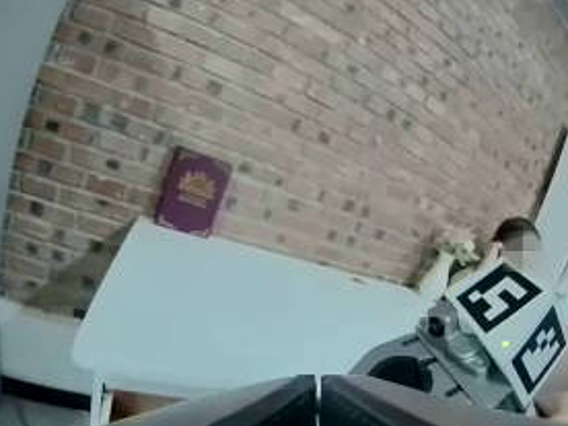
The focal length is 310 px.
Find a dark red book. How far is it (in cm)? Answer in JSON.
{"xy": [192, 194], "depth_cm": 80.1}
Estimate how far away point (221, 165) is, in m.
0.809
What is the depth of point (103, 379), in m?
0.360
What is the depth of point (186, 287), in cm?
56.6
